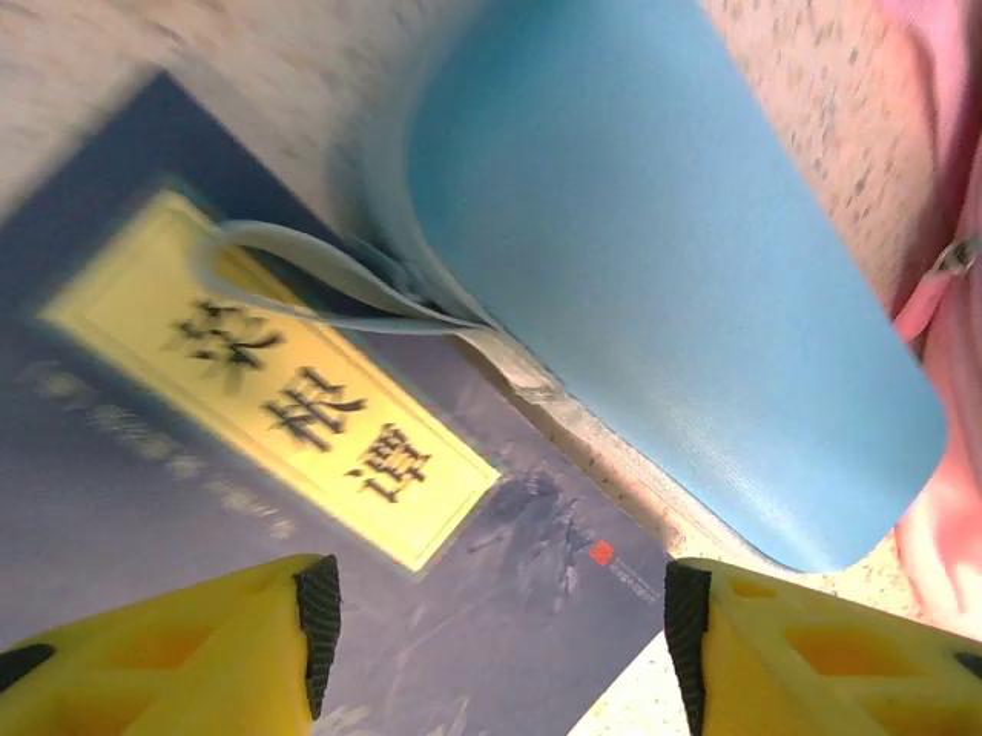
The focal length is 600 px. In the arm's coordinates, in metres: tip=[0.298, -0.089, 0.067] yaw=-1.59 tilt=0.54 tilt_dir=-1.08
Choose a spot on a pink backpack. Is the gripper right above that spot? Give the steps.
Pink backpack: pixel (939, 535)
Where the gripper would land: (402, 478)
Gap right in the image: about 0.219 m
Gap up in the image: about -0.065 m
Image right, in the arm's axes = (cos(yaw), sin(yaw)) = (cos(-1.59), sin(-1.59)) = (-0.019, -1.000)
Image up, in the arm's axes = (-sin(yaw), cos(yaw)) = (1.000, -0.019)
Move = gap right * image right + gap up * image up = 0.219 * (-0.019, -1.000) + (-0.065) * (1.000, -0.019) = (-0.069, -0.218) m
Target = tip + move = (0.298, -0.089) + (-0.069, -0.218) = (0.229, -0.307) m
Distance to move = sqrt((-0.069)^2 + (-0.218)^2) = 0.229 m
Lined up (within 0.02 m)? 0.229 >= 0.02, so no
